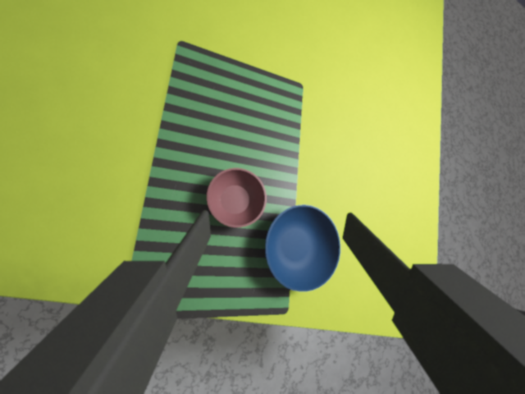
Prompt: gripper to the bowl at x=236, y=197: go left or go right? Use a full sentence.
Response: For alignment with the bowl at x=236, y=197, the direction of travel is left.

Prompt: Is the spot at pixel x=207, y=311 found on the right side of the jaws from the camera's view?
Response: no

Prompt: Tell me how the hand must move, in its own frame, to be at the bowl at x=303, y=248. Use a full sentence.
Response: In the end effector's own frame, reaching the bowl at x=303, y=248 takes a move of 65 mm to the right, 149 mm down and 176 mm forward.

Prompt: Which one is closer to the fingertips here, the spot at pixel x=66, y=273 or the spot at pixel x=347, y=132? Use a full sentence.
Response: Between the spot at pixel x=66, y=273 and the spot at pixel x=347, y=132, my fingertips are closest to the spot at pixel x=66, y=273.

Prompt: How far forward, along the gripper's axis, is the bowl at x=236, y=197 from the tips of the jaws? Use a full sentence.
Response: Looking down the gripper's axis, the fingertips are behind the bowl at x=236, y=197 by 187 mm.

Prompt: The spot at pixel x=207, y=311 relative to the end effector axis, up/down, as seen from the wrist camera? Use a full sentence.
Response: The vertical component of the spot at pixel x=207, y=311's offset from the gripper axis, in the wrist image, is 203 mm down.

